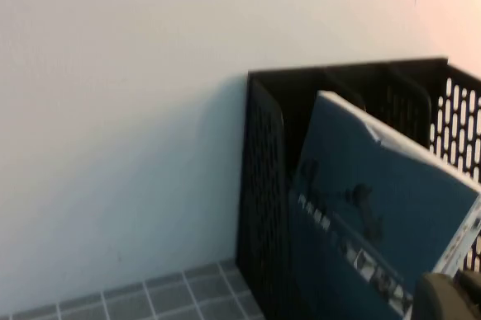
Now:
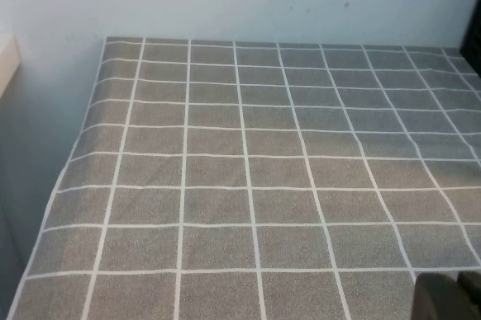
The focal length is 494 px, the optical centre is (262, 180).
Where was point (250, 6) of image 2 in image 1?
[28, 298]
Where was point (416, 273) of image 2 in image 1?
out of view
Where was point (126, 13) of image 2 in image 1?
out of view
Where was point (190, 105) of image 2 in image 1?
out of view
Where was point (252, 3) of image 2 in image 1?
[30, 295]
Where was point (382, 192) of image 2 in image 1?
out of view
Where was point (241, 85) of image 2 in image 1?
out of view
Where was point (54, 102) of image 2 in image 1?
out of view
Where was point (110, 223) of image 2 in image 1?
out of view
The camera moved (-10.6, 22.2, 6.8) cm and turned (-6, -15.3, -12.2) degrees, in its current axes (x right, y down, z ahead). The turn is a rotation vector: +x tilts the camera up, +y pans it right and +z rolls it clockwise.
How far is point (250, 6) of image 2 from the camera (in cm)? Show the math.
Same point in image 1: (28, 298)
Lens distortion: small
Corrected for the turn = (28, 298) rotated by (6, 15.3, 12.2) degrees = (164, 203)
Disparity in y = 203 - 6 = 197 px
Pixels from centre = 203 - 180 = 23 px
Depth = (focal length · move down - pixels from centre · move ahead) / disparity = (494 · 22.2 - 23 · 6.8) / 197 = (10966.8 - 156.4) / 197 = 10810.4 / 197 = 54.9 cm
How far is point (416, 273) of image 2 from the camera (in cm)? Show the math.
Same point in image 1: out of view, so can't triangulate
Estimated depth ≈ 32.1 cm
